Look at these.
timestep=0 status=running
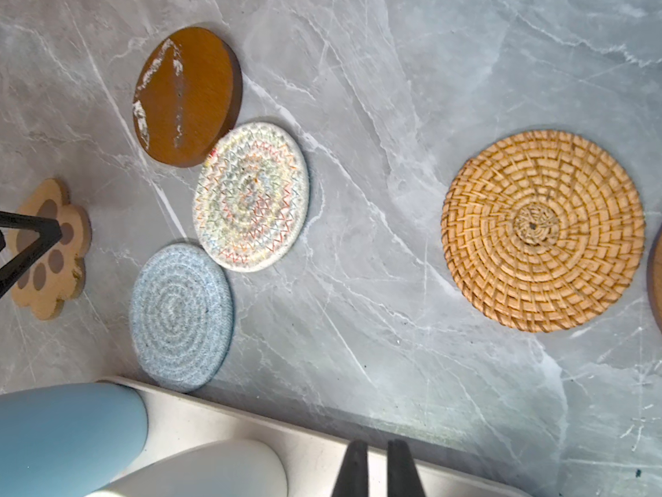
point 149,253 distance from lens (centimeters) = 36
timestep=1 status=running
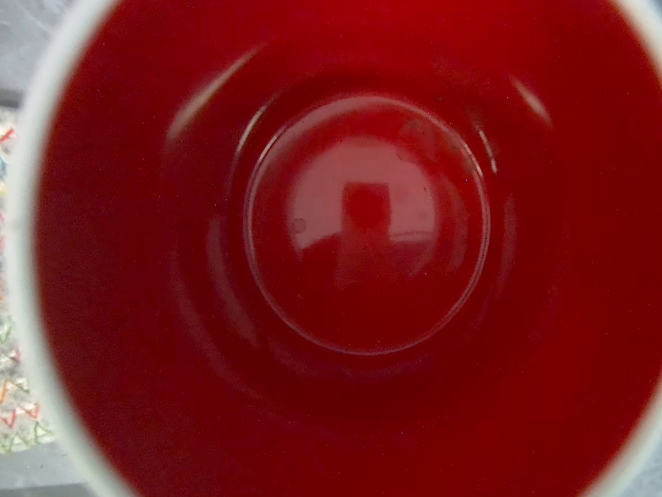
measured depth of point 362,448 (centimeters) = 8
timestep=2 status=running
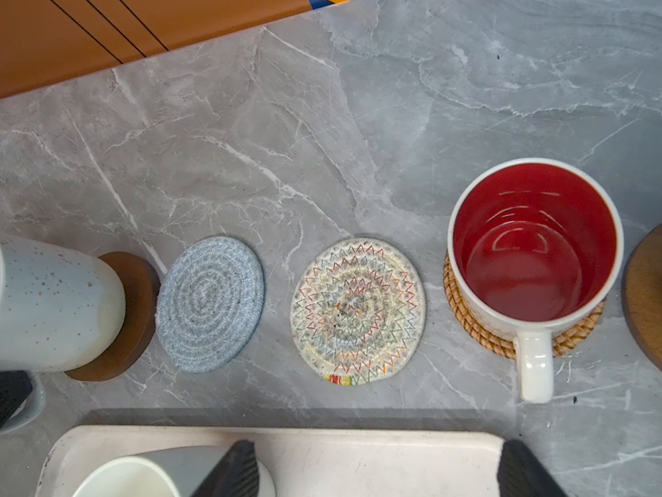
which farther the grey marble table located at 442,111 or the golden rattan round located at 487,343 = grey marble table
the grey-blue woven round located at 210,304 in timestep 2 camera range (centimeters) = 35
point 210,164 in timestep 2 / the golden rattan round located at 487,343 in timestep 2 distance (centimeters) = 31
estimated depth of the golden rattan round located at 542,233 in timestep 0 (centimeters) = 21
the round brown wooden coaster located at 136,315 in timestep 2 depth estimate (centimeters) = 37
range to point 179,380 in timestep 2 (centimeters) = 35
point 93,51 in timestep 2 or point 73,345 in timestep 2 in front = point 73,345 in timestep 2
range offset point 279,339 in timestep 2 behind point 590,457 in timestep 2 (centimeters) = 10
